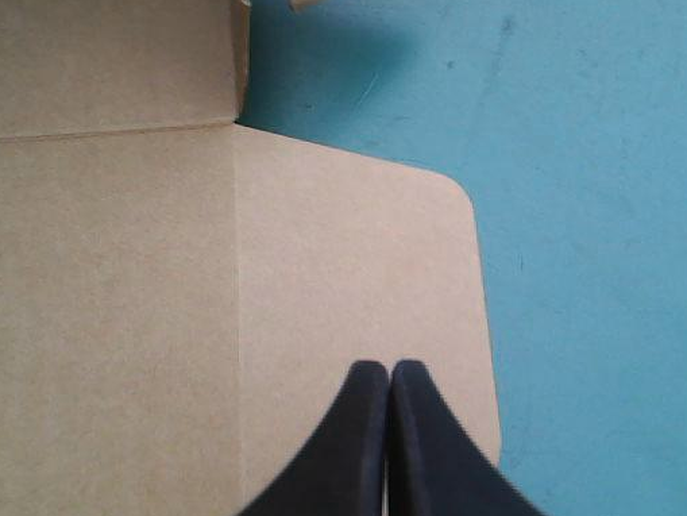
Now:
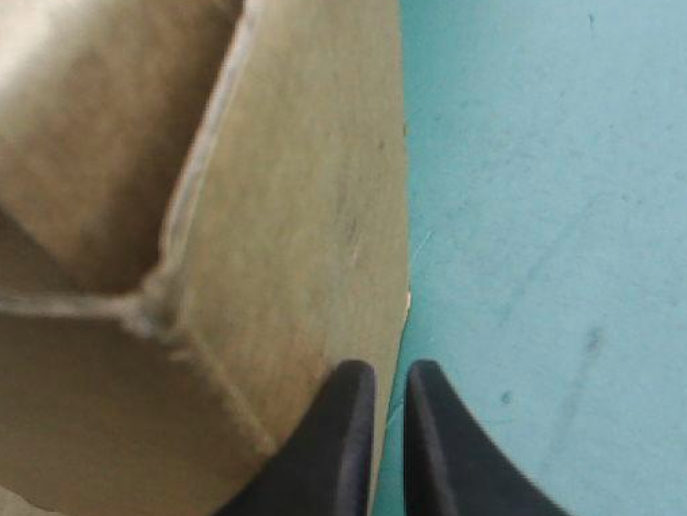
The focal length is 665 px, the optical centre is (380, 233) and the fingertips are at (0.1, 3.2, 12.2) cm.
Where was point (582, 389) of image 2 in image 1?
[502, 55]
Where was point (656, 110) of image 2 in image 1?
out of view
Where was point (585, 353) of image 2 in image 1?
[501, 33]
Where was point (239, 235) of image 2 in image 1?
out of view
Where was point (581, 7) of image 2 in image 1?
out of view
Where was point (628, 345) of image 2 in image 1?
[530, 26]
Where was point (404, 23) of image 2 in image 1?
out of view
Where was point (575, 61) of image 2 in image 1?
out of view
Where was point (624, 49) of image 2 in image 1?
out of view
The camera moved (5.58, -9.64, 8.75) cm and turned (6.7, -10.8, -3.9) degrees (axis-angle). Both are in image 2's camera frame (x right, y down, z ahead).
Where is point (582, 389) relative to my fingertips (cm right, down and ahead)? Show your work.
In image 1: (502, 55)
Lens distortion: small
With the camera's turn undone = (502, 55) rotated by (-6.7, 10.8, 3.9) degrees = (643, 142)
Shift in y = 142 - 389 = -247 px
Pixels from centre = 142 - 233 = -91 px
Depth = (focal length * move down - pixels from centre * move ahead) / shift = (665 * (-9.64) - (-91) * 8.75) / (-247) = (-6410.6 - (-796.25)) / (-247) = -5614.35 / (-247) = 22.7 cm
Right of the camera = (x - centre x) * depth / focal length = (582 - 380) * 22.7 / 665 = 6.9 cm
Down from the camera = (y - centre y) * depth / focal length = (389 - 233) * 22.7 / 665 = 5.3 cm
Offset = (right, down, depth) - fingertips = (6.9, 5.3, 22.7) - (0.1, 3.2, 12.2) = (6.8, 2.1, 10.5) cm
Between the fingers? no
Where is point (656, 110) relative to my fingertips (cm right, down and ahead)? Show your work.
In image 1: out of view, so can't triangulate
Depth ~ 27.3 cm
Right of the camera = (x - centre x) * depth / focal length = (656 - 380) * 27.3 / 665 = 11.3 cm
Down from the camera = (y - centre y) * depth / focal length = (110 - 233) * 27.3 / 665 = -5.0 cm
Offset = (right, down, depth) - fingertips = (11.3, -5.0, 27.3) - (0.1, 3.2, 12.2) = (11.2, -8.2, 15.1) cm
Between the fingers? no
